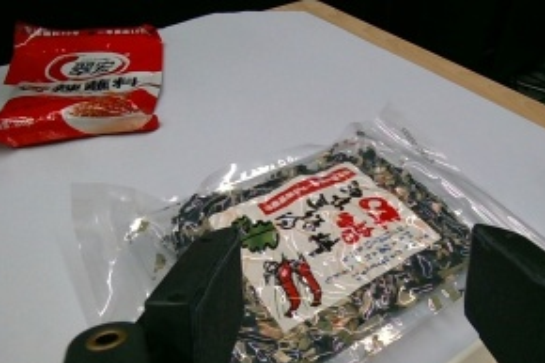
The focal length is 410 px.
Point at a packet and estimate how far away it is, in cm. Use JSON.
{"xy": [85, 72], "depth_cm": 43.9}
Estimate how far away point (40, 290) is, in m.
0.25
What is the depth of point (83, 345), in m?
0.06
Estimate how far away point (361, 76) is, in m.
0.45
